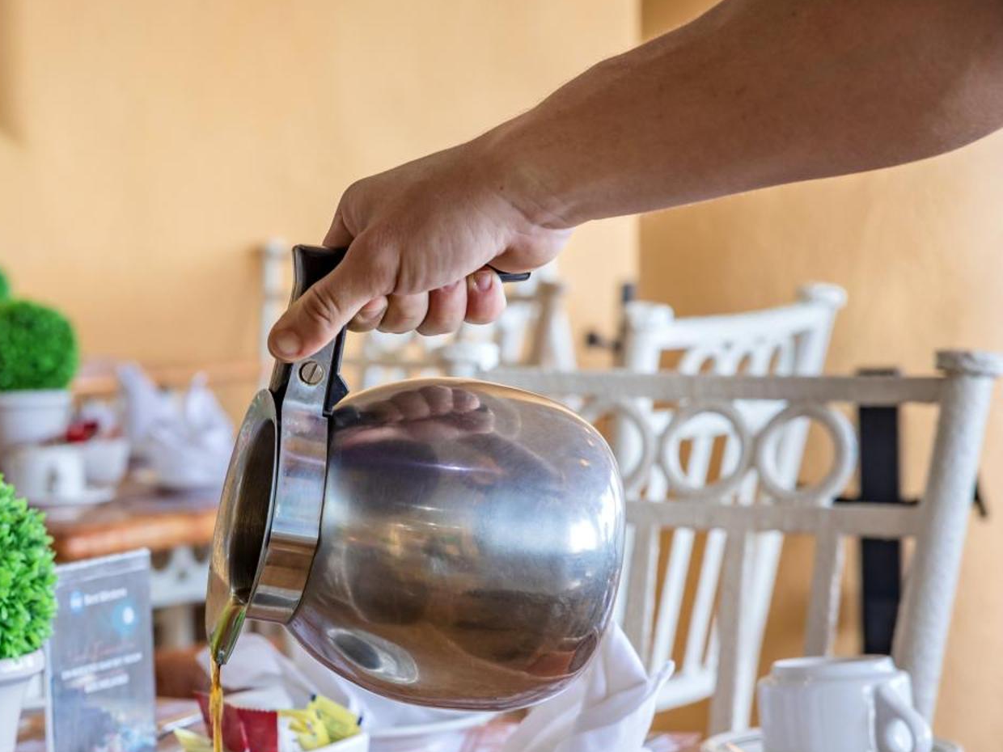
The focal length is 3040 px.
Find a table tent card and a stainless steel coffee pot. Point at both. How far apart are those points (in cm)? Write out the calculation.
Table tent card: at (102, 703), depth ≈ 165.5 cm
Stainless steel coffee pot: at (419, 531), depth ≈ 131.1 cm
Gap across the image ≈ 17.5 cm
Depth gap = 165.5 − 131.1 = 34.4 cm
Straight-line distance = √(gap across the image² + depth gap²) = √(17.5² + 34.4²) = 38.6 cm
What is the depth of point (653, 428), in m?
2.138
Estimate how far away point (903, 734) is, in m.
1.664
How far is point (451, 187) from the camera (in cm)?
131.6
